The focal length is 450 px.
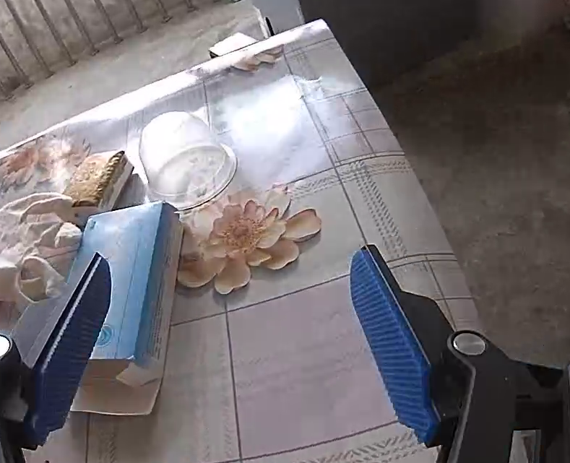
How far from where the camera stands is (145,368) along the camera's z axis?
251mm

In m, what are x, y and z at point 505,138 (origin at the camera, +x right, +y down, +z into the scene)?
(0.533, -0.197, 0.956)

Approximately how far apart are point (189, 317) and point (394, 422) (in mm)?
149

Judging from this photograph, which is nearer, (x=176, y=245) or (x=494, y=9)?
(x=176, y=245)

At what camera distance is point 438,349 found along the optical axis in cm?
8.5

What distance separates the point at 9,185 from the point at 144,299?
334 mm

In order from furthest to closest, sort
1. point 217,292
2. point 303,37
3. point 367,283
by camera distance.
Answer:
point 303,37 → point 217,292 → point 367,283

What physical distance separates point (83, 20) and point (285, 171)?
7.401ft

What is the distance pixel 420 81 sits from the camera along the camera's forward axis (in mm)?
1185

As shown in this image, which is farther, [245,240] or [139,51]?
[139,51]

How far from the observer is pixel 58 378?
74 millimetres

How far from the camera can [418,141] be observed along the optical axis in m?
1.04

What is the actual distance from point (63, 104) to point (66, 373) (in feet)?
6.84

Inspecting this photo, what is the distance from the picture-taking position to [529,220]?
80.6 cm

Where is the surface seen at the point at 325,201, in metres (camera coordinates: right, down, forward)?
(0.030, -0.022, 0.326)

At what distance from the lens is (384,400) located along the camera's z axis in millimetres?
221

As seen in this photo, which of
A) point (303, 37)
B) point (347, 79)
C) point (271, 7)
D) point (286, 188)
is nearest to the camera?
point (286, 188)

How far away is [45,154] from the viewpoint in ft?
1.60

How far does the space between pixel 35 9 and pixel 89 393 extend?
2388 millimetres

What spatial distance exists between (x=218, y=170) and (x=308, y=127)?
88mm

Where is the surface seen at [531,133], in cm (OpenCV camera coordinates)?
(60.4, -20.6, 94.2)

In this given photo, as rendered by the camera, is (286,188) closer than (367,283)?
No

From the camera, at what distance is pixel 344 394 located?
23.0cm
